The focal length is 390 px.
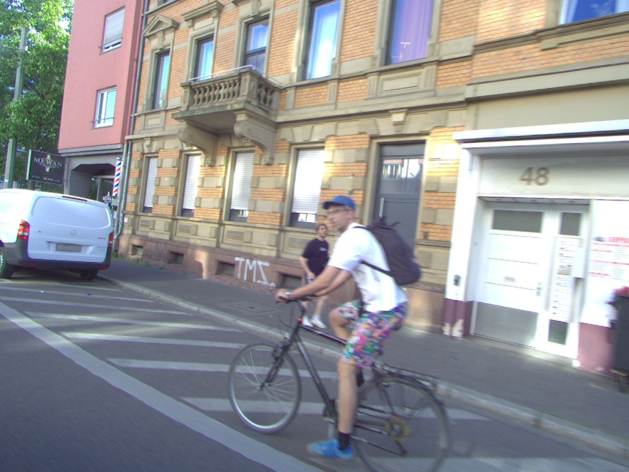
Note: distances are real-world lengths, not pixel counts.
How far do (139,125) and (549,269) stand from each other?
561 inches

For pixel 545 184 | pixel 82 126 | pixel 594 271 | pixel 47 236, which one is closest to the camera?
pixel 594 271

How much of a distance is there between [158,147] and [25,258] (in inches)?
263

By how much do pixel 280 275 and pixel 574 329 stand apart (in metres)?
6.43

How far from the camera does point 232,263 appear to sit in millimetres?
10945

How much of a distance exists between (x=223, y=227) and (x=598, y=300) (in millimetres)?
9304

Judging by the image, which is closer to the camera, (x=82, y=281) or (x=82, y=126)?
(x=82, y=281)

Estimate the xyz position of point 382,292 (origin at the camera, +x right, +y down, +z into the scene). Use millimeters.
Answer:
(459, 368, 2585)

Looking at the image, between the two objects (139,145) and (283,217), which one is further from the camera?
(139,145)

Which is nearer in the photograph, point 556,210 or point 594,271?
point 594,271

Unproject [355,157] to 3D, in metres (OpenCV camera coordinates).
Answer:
(0.94, -1.70, 8.75)

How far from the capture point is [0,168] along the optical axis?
87.7 ft

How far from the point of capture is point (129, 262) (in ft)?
47.2

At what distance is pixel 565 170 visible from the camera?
20.1 feet

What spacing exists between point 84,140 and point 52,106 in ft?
30.0

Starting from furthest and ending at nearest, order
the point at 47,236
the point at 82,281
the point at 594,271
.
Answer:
1. the point at 82,281
2. the point at 47,236
3. the point at 594,271

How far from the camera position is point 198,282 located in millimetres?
11024

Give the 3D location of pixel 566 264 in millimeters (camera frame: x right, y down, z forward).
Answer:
(4358, 473, 6429)

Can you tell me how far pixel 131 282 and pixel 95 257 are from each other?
3.57 feet

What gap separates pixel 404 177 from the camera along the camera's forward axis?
389 inches

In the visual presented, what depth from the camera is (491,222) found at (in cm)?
731

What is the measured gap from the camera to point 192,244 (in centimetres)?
1227

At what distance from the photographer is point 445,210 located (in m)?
7.36
